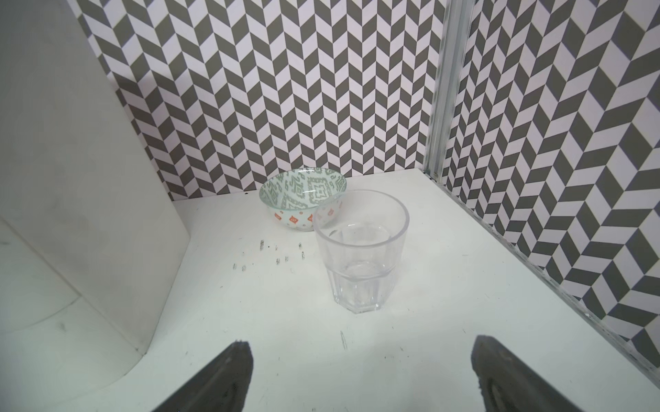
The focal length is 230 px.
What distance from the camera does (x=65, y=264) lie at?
0.146m

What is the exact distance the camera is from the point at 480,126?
1.311 feet

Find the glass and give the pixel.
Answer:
[360, 250]

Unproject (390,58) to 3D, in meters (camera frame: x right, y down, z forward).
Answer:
(0.095, -0.262, 0.421)

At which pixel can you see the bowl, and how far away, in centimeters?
(303, 196), 39.4 centimeters

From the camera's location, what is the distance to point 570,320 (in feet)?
0.724

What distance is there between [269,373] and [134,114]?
0.441 meters

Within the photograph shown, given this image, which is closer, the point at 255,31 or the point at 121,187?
the point at 121,187

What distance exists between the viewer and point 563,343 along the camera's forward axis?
203mm

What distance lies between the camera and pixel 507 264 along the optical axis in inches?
10.99

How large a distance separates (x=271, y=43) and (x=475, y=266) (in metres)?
0.432

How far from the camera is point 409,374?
0.185 meters

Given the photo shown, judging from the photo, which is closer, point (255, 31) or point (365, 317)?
point (365, 317)

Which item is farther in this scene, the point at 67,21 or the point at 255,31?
the point at 255,31

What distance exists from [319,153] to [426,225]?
25.9 cm

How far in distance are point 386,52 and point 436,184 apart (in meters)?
0.258

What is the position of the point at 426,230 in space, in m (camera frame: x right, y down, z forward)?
(0.128, 0.025, 0.334)

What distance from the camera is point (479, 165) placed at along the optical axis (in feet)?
1.362

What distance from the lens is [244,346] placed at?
9.3cm
